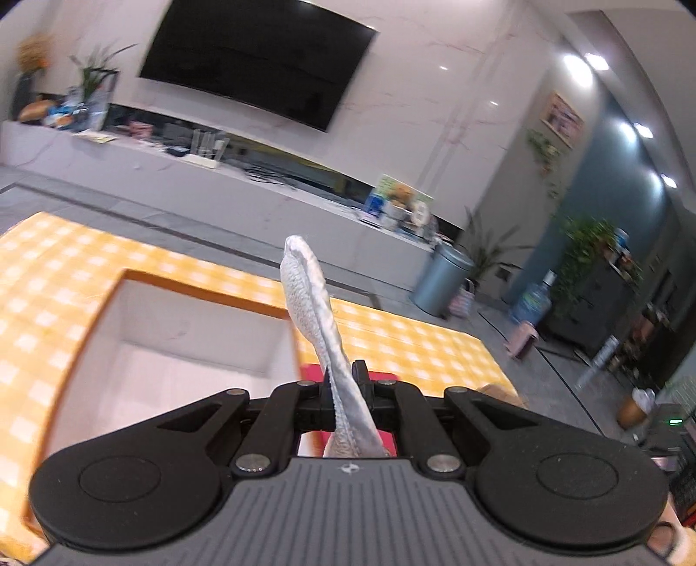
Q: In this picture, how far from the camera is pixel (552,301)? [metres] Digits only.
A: 2.585
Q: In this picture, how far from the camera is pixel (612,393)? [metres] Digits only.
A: 2.387
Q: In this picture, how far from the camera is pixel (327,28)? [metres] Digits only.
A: 1.308
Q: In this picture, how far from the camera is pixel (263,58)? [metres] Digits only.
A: 1.349
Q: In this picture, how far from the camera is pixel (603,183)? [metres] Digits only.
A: 2.192
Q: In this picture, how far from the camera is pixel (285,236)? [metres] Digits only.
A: 1.761
